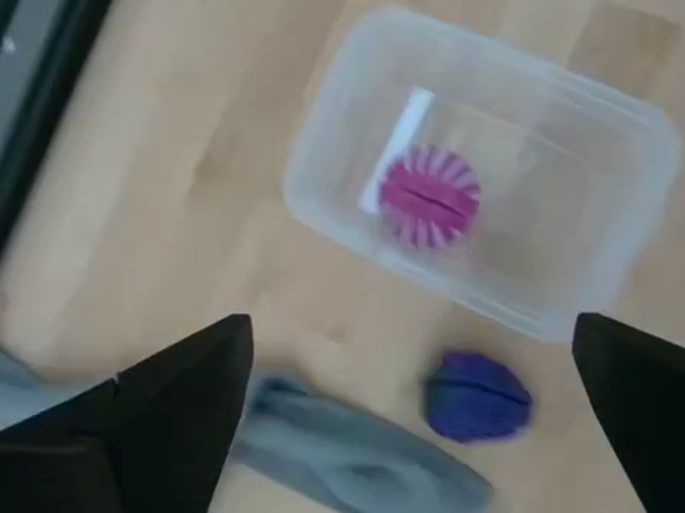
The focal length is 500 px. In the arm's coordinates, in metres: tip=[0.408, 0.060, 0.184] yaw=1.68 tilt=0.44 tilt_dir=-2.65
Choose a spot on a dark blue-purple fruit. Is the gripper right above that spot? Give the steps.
Dark blue-purple fruit: at (481, 398)
Where the gripper would land: (446, 304)
Error right in the picture ≈ 0.018 m
Error up in the picture ≈ -0.045 m
Picture right, in the arm's axes = (cos(yaw), sin(yaw)) = (cos(1.68), sin(1.68)) = (-0.109, 0.994)
Picture up, in the arm's axes = (-sin(yaw), cos(yaw)) = (-0.994, -0.109)
Move = error right × picture right + error up × picture up = 0.018 × (-0.109, 0.994) + (-0.045) × (-0.994, -0.109) = (0.043, 0.023) m
New position = tip + move = (0.408, 0.060) + (0.043, 0.023) = (0.451, 0.083) m
Distance to move = √(0.043² + 0.023²) = 0.049 m
Lined up (within 0.02 m)? 0.049 ≥ 0.02, so no
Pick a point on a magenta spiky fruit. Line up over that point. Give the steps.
Magenta spiky fruit: at (426, 198)
Where the gripper would land: (446, 304)
Error right in the picture ≈ -0.010 m
Error up in the picture ≈ 0.058 m
Picture right, in the arm's axes = (cos(yaw), sin(yaw)) = (cos(1.68), sin(1.68)) = (-0.109, 0.994)
Picture up, in the arm's axes = (-sin(yaw), cos(yaw)) = (-0.994, -0.109)
Move = error right × picture right + error up × picture up = -0.010 × (-0.109, 0.994) + 0.058 × (-0.994, -0.109) = (-0.057, -0.016) m
New position = tip + move = (0.408, 0.060) + (-0.057, -0.016) = (0.351, 0.044) m
Distance to move = √((-0.057)² + (-0.016)²) = 0.059 m
Lined up before moving (within 0.02 m)? 0.059 ≥ 0.02, so no
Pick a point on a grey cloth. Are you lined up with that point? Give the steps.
Grey cloth: at (337, 452)
Where the gripper would land: (446, 304)
Error right in the picture ≈ -0.060 m
Error up in the picture ≈ -0.083 m
Picture right, in the arm's axes = (cos(yaw), sin(yaw)) = (cos(1.68), sin(1.68)) = (-0.109, 0.994)
Picture up, in the arm's axes = (-sin(yaw), cos(yaw)) = (-0.994, -0.109)
Move = error right × picture right + error up × picture up = -0.060 × (-0.109, 0.994) + (-0.083) × (-0.994, -0.109) = (0.089, -0.051) m
New position = tip + move = (0.408, 0.060) + (0.089, -0.051) = (0.497, 0.009) m
Distance to move = √(0.089² + (-0.051)²) = 0.103 m
Lined up (within 0.02 m)? 0.103 ≥ 0.02, so no
